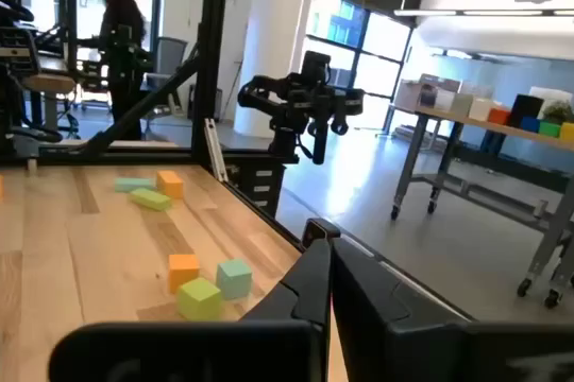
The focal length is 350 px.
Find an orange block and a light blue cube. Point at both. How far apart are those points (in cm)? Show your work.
Orange block: at (183, 263), depth ≈ 37.0 cm
Light blue cube: at (233, 279), depth ≈ 37.0 cm
Offset across the image ≈ 5.7 cm
Depth offset = 37.0 - 37.0 = 0.0 cm
Distance = √(offset across the image² + depth offset²) = √(5.7² + 0.0²) = 5.7 cm
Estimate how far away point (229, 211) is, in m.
0.589
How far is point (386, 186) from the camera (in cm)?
403.6
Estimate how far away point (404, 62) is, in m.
5.018
